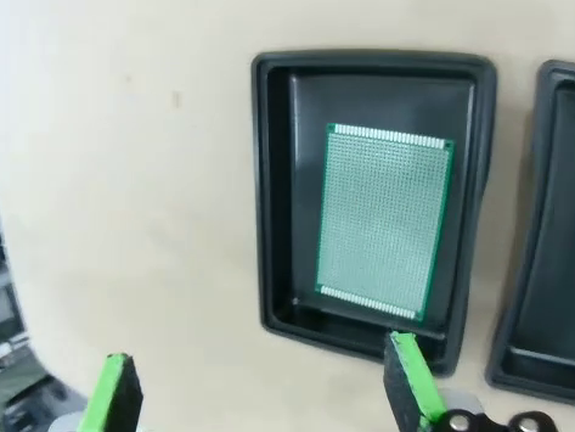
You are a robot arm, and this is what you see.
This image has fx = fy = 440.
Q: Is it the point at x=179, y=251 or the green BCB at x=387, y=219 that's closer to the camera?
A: The green BCB at x=387, y=219
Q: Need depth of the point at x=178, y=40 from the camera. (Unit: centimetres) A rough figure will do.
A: Roughly 31 cm
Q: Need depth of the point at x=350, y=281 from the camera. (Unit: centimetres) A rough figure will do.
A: Roughly 30 cm
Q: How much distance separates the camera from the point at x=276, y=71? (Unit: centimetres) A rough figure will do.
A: Roughly 25 cm
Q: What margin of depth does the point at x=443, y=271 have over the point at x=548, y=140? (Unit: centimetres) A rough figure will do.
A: Roughly 7 cm
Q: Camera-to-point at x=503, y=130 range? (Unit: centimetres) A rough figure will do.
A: Roughly 22 cm
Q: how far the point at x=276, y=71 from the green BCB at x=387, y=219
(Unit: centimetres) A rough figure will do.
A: Roughly 11 cm
